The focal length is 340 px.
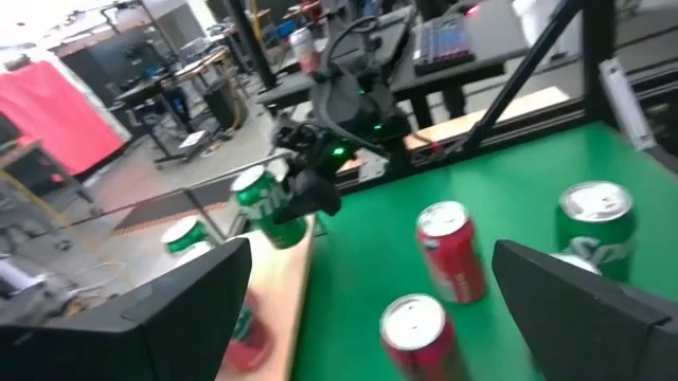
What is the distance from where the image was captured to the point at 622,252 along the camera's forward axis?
1.032ft

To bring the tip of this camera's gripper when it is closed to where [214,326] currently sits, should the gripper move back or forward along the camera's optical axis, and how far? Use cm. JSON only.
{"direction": "back", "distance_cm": 2.7}

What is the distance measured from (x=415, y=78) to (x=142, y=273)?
2.463 meters

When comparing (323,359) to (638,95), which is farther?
(638,95)

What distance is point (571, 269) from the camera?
0.082 m

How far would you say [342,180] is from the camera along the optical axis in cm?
75.2

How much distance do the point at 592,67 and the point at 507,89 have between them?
131 millimetres

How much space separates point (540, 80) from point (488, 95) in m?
0.460

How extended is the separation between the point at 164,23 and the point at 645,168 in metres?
5.488

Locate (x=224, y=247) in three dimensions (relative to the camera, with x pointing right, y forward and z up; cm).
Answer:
(-3.3, 9.7, -1.5)

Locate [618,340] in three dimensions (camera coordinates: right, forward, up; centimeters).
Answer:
(5.2, 6.4, -2.8)

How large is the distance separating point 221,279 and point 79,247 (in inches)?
164.13

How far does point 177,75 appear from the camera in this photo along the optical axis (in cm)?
409.9

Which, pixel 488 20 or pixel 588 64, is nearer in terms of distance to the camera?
pixel 588 64

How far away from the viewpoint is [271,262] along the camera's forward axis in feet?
1.855

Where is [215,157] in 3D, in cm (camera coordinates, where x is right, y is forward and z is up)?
(-142.2, 385.7, 41.1)

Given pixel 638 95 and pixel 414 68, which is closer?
pixel 638 95

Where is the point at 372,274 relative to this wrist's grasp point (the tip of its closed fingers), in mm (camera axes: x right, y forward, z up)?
(36, 415, -105)

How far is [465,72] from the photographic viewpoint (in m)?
0.864

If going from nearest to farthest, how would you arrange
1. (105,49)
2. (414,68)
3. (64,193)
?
(414,68), (105,49), (64,193)

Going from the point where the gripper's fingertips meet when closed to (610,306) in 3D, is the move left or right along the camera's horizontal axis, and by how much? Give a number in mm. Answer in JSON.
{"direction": "right", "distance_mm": 42}

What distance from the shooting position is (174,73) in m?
4.021

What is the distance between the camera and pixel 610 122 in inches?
22.73

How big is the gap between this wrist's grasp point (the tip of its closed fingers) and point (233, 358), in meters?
0.357

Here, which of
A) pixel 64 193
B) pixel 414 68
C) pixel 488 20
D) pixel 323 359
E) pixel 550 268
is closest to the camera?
pixel 550 268

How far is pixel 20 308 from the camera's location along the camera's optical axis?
8.388 feet

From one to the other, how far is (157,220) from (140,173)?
68.11 inches
